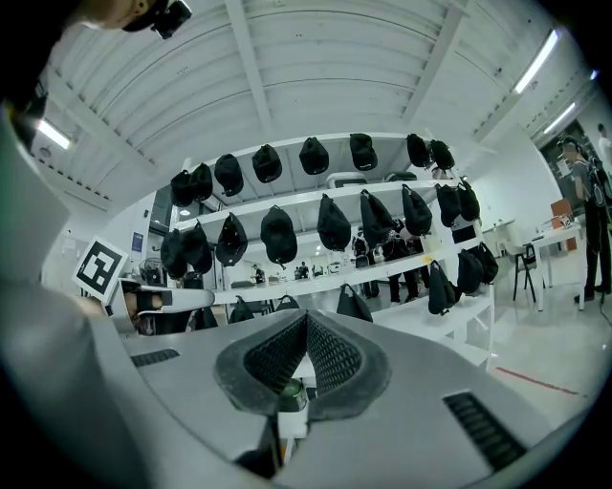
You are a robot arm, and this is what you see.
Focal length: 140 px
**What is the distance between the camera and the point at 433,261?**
Maybe 582 mm.

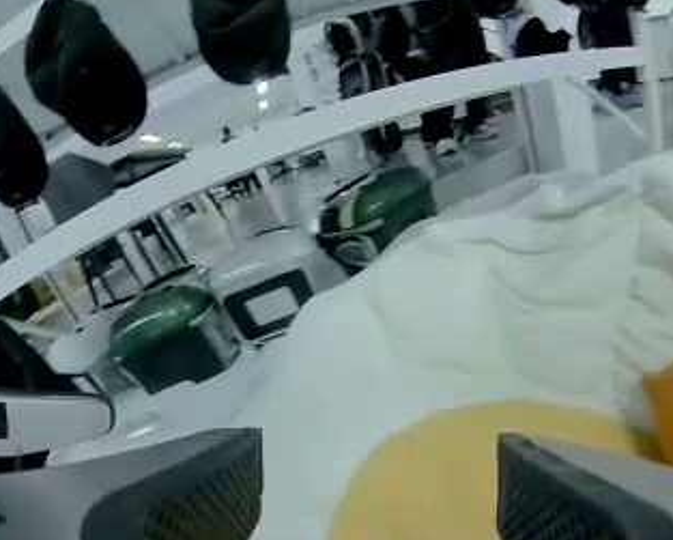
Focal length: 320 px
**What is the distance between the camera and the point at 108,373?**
Maybe 821 mm.

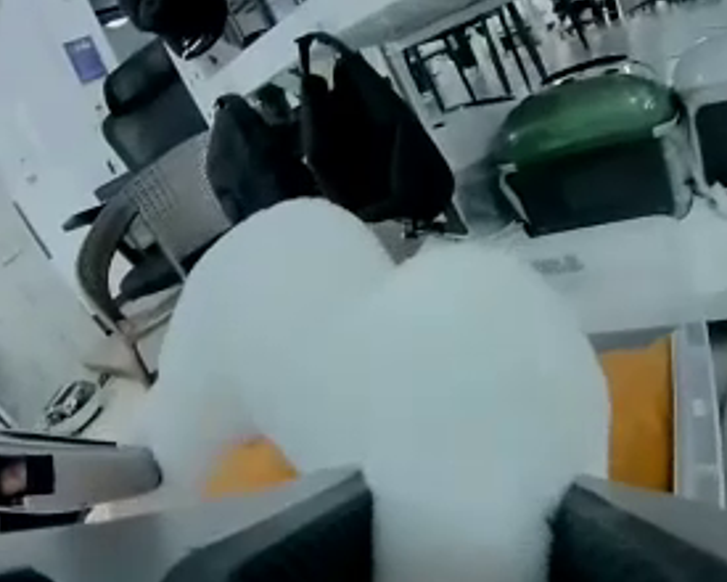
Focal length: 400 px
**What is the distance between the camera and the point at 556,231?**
Maybe 626 mm.

